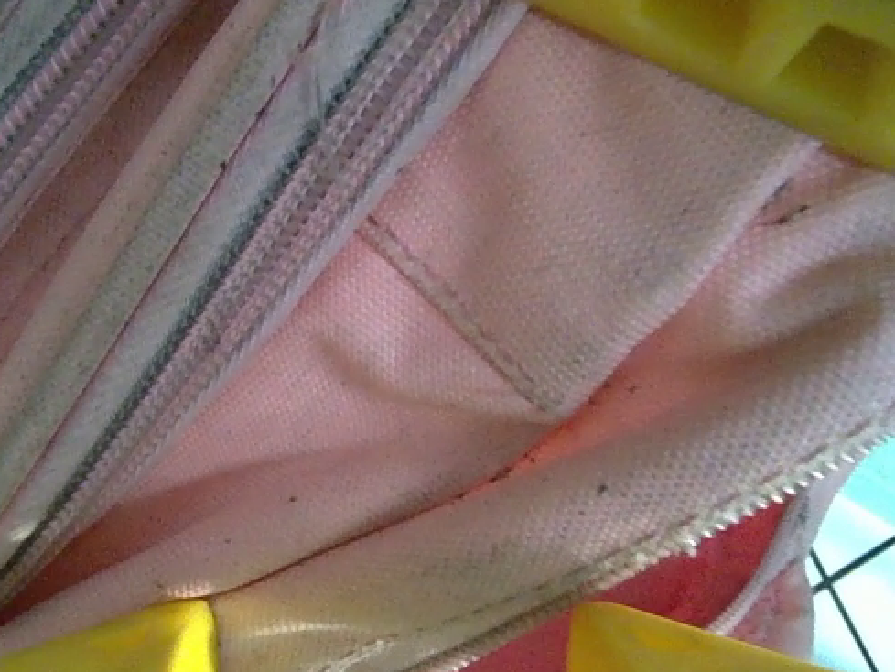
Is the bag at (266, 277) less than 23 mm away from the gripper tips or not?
no

